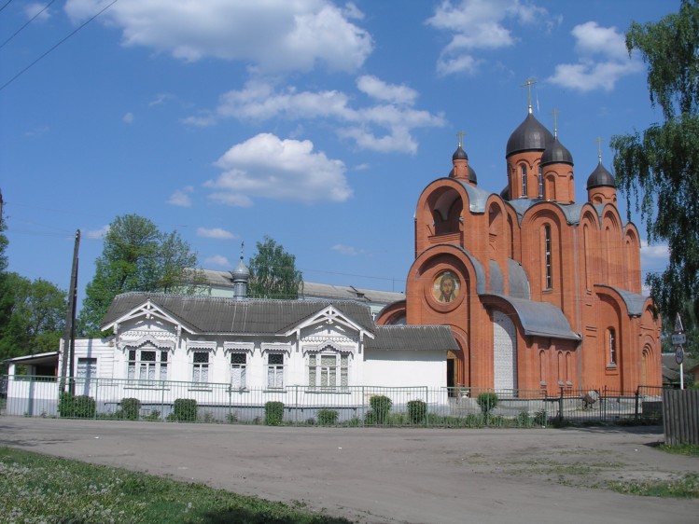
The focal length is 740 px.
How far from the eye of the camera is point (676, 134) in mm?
20678

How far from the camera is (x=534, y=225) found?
4538cm

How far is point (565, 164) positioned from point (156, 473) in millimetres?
39906

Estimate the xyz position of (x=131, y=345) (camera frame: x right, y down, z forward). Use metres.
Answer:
(-8.68, 3.32, 29.29)

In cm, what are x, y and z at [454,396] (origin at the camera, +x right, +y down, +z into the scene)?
(474, 611, 3341)

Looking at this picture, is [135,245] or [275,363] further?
[135,245]

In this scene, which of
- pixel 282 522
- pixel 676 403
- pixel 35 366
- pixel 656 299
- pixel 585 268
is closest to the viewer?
pixel 282 522

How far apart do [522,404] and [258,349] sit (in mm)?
12483

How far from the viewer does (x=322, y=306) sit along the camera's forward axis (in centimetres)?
3094

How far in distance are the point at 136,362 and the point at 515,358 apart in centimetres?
1984

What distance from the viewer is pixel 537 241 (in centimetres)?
4523

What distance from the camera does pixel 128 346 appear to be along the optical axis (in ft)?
96.1

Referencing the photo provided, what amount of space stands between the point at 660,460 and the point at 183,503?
11.2m

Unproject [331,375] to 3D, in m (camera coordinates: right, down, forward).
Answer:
(-0.73, 4.65, 30.25)

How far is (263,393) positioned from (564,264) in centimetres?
2231

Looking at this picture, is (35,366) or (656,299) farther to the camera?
(35,366)

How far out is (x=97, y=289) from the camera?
153ft

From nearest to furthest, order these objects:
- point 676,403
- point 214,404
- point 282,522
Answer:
point 282,522 → point 676,403 → point 214,404

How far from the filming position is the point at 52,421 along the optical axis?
25165 millimetres

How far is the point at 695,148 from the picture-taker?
20.3m

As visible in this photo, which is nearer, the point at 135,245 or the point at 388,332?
the point at 388,332

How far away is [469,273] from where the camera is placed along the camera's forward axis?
39.8m

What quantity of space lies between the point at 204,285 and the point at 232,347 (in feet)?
97.9
